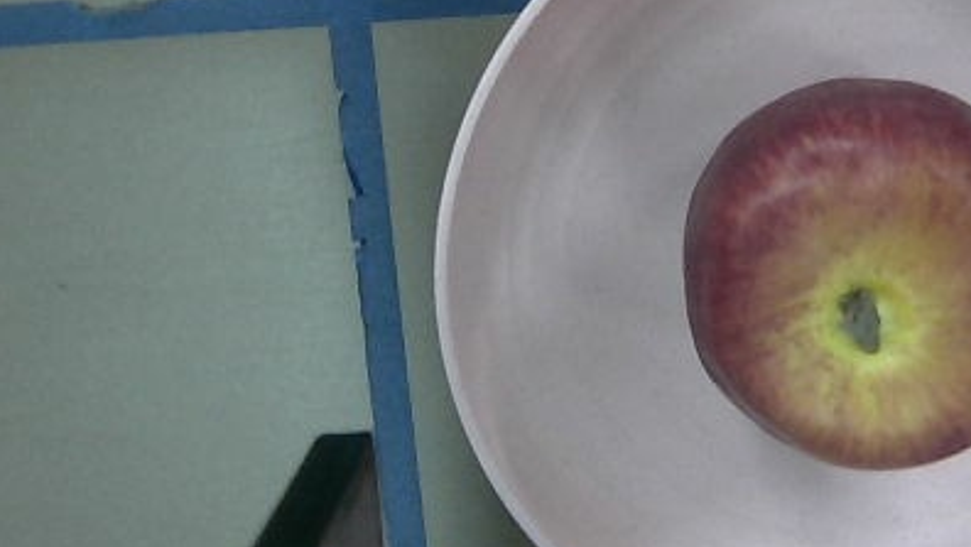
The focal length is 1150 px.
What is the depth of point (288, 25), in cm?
26.7
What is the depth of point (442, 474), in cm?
29.3
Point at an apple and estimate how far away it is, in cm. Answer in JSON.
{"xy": [876, 248], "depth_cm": 20.3}
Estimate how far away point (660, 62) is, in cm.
26.1
